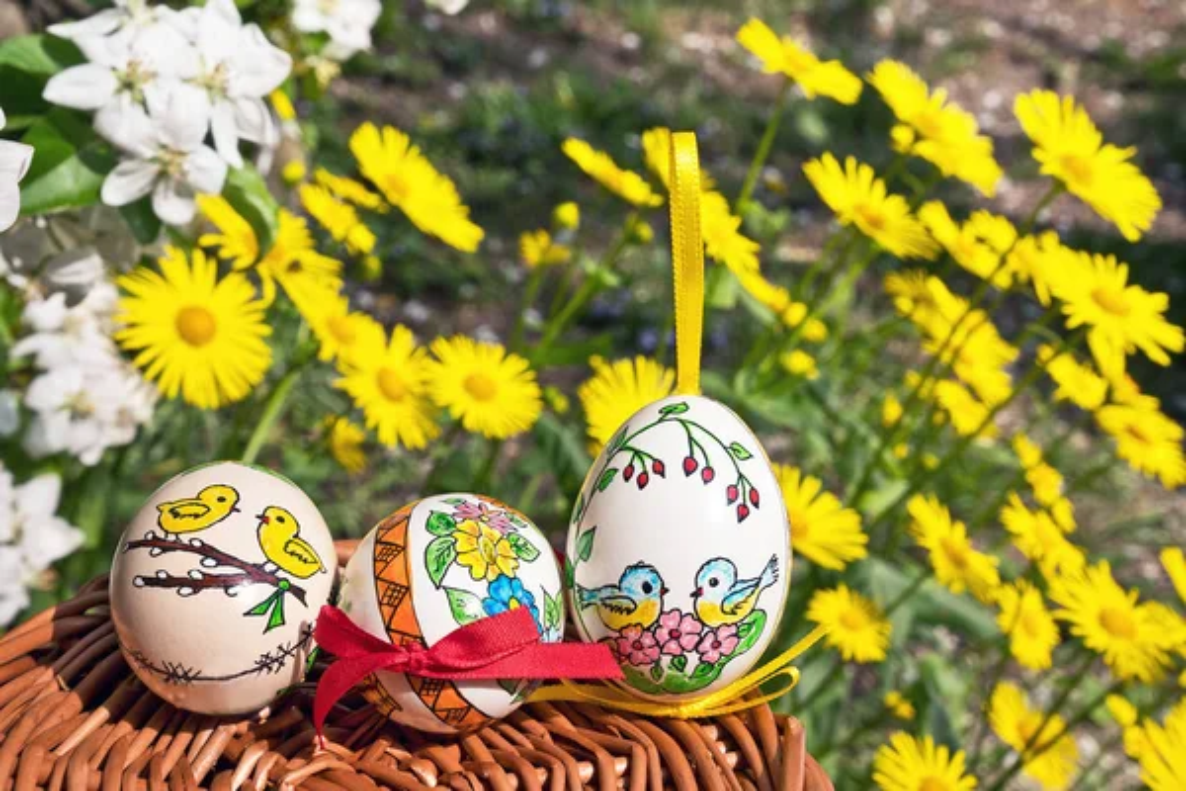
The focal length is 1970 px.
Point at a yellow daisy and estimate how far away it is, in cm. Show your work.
Pixel: (194, 329)
Edges: (133, 269), (254, 388)
Size in the image = √((254 - 133)² + (388 - 269)²) = 170 px
Physical size ≈ 4.2 cm
Depth = focal length · physical size / size in the image = 1970 · 4.2 / 170 = 48.7 cm
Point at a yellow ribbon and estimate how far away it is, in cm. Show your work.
Pixel: (702, 703)
Edges: (528, 699), (797, 675)
Size in the image = √((797 - 528)² + (699 - 675)²) = 270 px
Physical size ≈ 6.0 cm
Depth = focal length · physical size / size in the image = 1970 · 6.0 / 270 = 43.8 cm
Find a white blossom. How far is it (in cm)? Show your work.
Pixel: (125, 76)
Edges: (54, 103), (192, 46)
Size in the image = √((192 - 54)² + (103 - 46)²) = 149 px
Physical size ≈ 3.7 cm
Depth = focal length · physical size / size in the image = 1970 · 3.7 / 149 = 48.9 cm
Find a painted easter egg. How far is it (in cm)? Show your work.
Pixel: (680, 550)
Edges: (677, 693), (684, 396)
Size in the image = √((684 - 677)² + (693 - 396)²) = 297 px
Physical size ≈ 6.3 cm
Depth = focal length · physical size / size in the image = 1970 · 6.3 / 297 = 41.8 cm
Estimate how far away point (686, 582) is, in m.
0.42
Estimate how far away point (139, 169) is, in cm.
49.0
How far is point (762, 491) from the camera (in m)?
0.43
